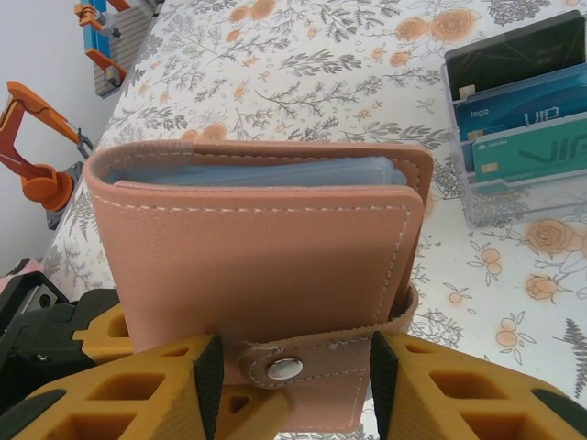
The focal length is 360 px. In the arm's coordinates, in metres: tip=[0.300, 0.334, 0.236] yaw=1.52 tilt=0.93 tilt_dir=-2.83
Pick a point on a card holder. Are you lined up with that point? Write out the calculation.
Card holder: pixel (267, 248)
Spot straight below the gripper: (296, 350)
Gap right in the image ~ 0.008 m, after correcting for the viewing angle (in raw pixels, the point is left of the landing spot)
Gap up in the image ~ 0.018 m
Image right, in the arm's axes = (cos(yaw), sin(yaw)) = (cos(1.52), sin(1.52)) = (0.051, 0.999)
Image up, in the arm's axes = (-sin(yaw), cos(yaw)) = (-0.999, 0.051)
Move = gap right * image right + gap up * image up = 0.008 * (0.051, 0.999) + 0.018 * (-0.999, 0.051) = (-0.018, 0.009) m
Goal = tip + move = (0.300, 0.334) + (-0.018, 0.009) = (0.282, 0.343) m
Length of the move = sqrt((-0.018)**2 + 0.009**2) = 0.02012 m
Lined up (within 0.02 m)? 0.02012 >= 0.02, so no
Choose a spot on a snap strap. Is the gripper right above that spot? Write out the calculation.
Snap strap: pixel (303, 368)
Spot straight below the gripper: (296, 350)
Gap right in the image ~ -0.002 m
Gap up in the image ~ -0.004 m
Image right, in the arm's axes = (cos(yaw), sin(yaw)) = (cos(1.52), sin(1.52)) = (0.051, 0.999)
Image up, in the arm's axes = (-sin(yaw), cos(yaw)) = (-0.999, 0.051)
Move = gap right * image right + gap up * image up = -0.002 * (0.051, 0.999) + (-0.004) * (-0.999, 0.051) = (0.004, -0.002) m
Goal = tip + move = (0.300, 0.334) + (0.004, -0.002) = (0.304, 0.332) m
Length of the move = sqrt(0.004**2 + (-0.002)**2) = 0.004 m
Lined up (within 0.02 m)? 0.004 < 0.02, so yes
